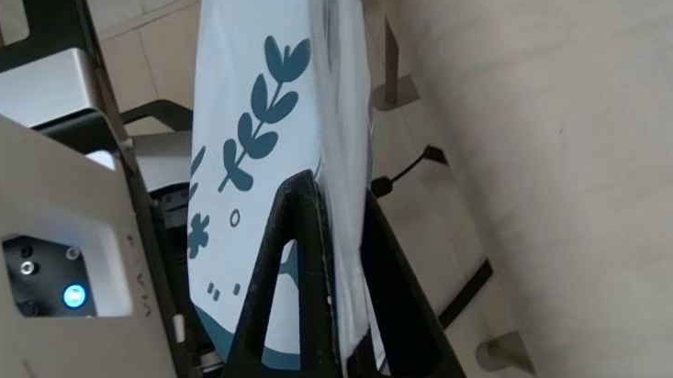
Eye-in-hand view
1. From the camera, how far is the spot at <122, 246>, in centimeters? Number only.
39.4
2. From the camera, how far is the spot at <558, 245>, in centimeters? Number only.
23.6
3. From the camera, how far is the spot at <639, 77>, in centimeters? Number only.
24.7
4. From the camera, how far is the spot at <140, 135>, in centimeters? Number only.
83.0
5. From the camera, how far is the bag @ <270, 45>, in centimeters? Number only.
15.6
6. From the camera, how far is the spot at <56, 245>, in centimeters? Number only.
43.6
